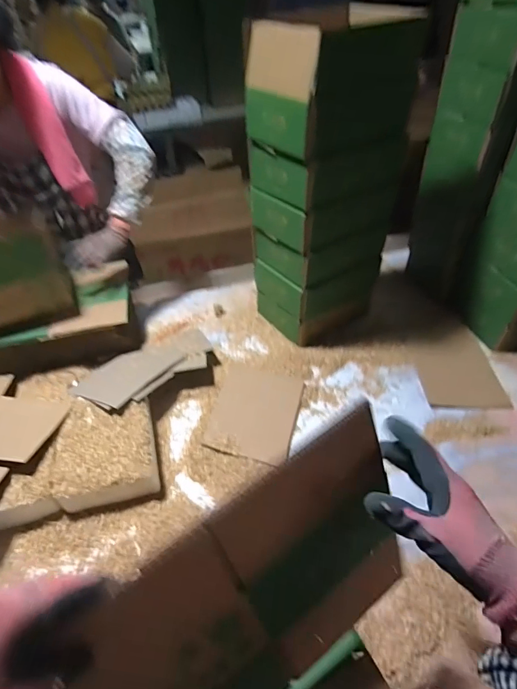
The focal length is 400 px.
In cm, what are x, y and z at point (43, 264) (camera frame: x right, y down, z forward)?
(-50.8, -18.6, 92.3)

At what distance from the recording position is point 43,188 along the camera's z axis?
106.2cm

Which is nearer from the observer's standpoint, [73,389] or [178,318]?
[73,389]

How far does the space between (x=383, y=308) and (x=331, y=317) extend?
0.885 ft

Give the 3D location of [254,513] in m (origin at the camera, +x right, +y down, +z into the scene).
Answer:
(-0.004, 0.141, 0.322)

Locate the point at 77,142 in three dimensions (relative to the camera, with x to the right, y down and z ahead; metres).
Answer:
(-0.489, -0.538, 1.082)

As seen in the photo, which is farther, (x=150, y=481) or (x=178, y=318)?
(x=178, y=318)

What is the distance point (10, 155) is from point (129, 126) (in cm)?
31.0

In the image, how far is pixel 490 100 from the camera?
35.50 inches

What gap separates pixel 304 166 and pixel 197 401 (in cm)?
54.7

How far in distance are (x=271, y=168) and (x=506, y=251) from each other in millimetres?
569

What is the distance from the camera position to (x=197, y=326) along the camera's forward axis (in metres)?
1.16

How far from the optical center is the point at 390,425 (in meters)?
0.42

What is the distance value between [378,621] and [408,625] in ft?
0.15

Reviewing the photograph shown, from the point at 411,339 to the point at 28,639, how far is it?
1063 millimetres

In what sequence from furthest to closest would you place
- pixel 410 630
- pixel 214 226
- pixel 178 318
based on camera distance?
pixel 214 226 → pixel 178 318 → pixel 410 630

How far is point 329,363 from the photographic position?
1.03 meters

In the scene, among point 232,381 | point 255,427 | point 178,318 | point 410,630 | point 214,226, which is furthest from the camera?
point 214,226

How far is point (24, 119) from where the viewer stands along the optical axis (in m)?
1.00

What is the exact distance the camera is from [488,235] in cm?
101.6

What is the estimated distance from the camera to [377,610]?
607 millimetres

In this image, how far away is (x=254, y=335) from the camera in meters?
1.13

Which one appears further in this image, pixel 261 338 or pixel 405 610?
pixel 261 338
